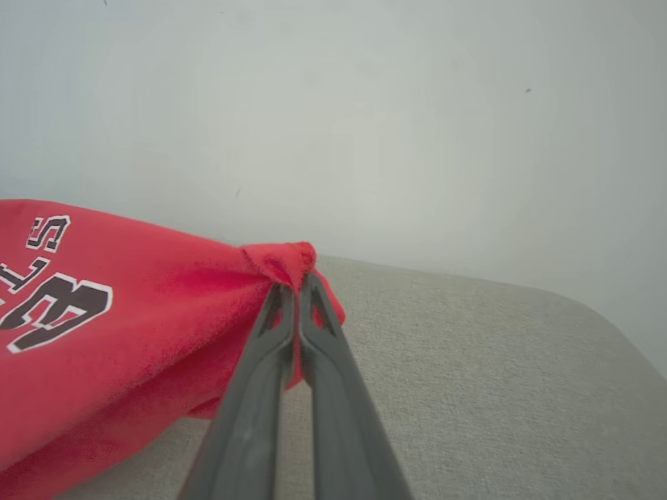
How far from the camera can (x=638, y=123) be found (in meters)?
0.46

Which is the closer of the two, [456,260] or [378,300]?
[378,300]

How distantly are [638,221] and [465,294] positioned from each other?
343mm

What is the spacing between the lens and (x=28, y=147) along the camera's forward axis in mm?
530

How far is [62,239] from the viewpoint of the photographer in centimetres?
19.9

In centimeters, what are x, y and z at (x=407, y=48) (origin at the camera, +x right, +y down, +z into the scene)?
(9.2, -25.2, 44.7)

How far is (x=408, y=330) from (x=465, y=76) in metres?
0.35

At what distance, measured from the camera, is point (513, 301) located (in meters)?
0.38

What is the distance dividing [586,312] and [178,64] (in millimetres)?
608

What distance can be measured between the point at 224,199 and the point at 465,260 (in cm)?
40.6

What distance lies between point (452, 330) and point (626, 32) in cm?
42.0

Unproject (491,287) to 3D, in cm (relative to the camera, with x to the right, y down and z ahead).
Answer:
(18.7, 4.5, 41.1)

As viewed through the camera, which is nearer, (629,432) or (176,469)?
(176,469)

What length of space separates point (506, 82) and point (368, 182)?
0.689 feet

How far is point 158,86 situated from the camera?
48.2 cm

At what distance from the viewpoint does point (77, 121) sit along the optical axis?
0.51 meters

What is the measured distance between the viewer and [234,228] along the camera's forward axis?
1.879 ft

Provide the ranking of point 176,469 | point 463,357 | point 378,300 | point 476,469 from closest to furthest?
point 176,469 < point 476,469 < point 463,357 < point 378,300

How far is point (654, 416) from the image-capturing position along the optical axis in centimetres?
26.1

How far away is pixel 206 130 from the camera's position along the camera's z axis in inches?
19.91

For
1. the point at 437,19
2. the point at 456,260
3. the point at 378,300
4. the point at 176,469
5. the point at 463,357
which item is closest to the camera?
the point at 176,469

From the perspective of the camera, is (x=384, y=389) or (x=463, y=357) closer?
(x=384, y=389)

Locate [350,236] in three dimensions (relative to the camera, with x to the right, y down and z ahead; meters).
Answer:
(0.028, -0.022, 0.565)
